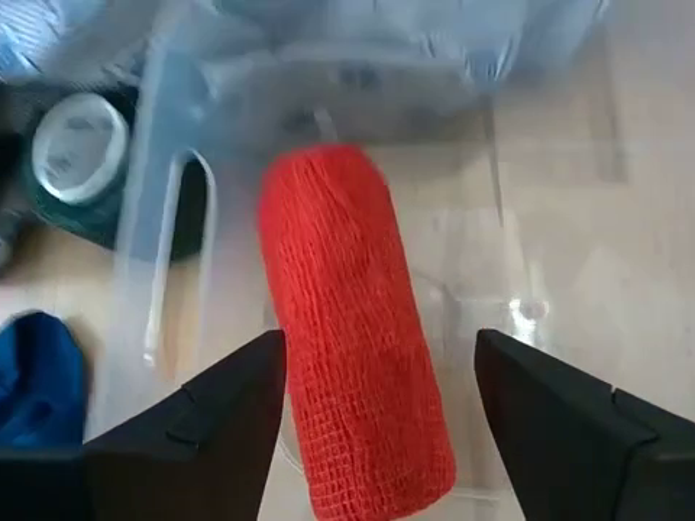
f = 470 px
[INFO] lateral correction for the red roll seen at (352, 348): 7 mm left.
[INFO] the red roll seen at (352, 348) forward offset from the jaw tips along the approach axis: 6 mm.
